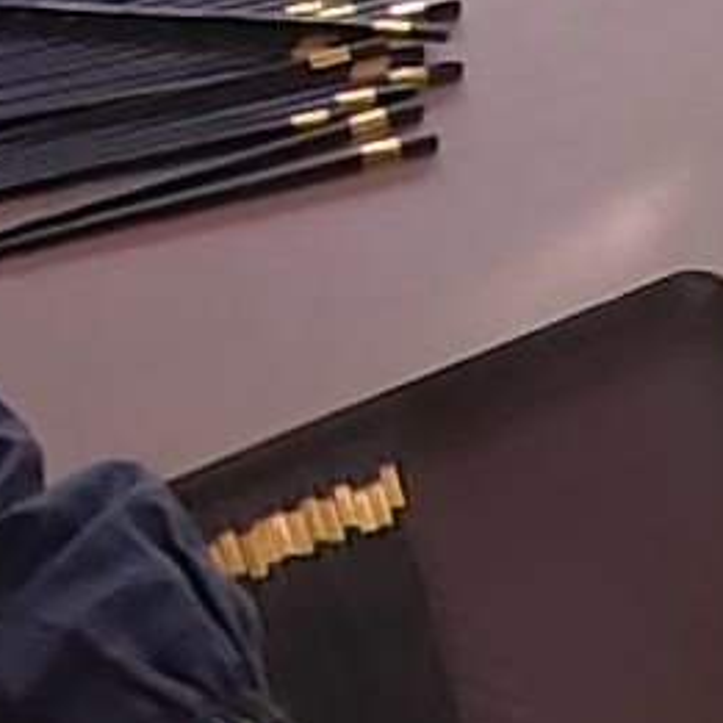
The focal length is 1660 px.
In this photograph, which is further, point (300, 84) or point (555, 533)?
point (300, 84)

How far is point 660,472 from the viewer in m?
0.727

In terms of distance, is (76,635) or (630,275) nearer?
(76,635)

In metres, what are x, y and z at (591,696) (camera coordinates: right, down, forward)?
(0.094, 0.136, 0.687)

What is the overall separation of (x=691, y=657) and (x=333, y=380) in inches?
8.87

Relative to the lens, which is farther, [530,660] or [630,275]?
[630,275]

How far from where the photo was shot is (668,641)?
2.282 feet

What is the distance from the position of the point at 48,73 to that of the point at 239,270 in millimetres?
143

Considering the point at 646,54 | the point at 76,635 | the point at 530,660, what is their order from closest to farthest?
the point at 76,635 < the point at 530,660 < the point at 646,54

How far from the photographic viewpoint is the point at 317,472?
0.726 meters

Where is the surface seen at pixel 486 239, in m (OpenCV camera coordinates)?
(0.061, -0.059, 0.804)

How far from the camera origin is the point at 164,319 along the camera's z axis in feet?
2.663

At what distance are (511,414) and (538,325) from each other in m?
0.068

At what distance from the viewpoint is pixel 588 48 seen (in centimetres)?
95.4

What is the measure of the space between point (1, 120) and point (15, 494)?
439 mm

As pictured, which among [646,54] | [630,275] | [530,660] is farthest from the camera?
[646,54]

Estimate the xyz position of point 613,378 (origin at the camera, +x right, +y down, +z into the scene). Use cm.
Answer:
(11.4, 0.8, 74.9)

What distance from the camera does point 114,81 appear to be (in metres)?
0.835

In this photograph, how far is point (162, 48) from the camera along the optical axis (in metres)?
0.847

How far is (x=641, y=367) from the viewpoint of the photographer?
75.0 centimetres

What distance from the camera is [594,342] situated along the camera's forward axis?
0.759 metres

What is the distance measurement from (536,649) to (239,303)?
227mm

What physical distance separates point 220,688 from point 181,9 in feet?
1.751
